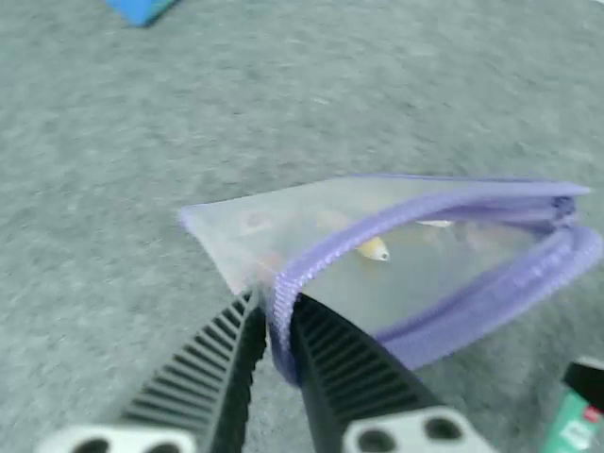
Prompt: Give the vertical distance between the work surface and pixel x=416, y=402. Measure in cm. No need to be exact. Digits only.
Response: 22

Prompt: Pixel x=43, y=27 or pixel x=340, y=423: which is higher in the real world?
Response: pixel x=340, y=423

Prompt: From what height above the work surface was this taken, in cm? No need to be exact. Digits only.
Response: 31

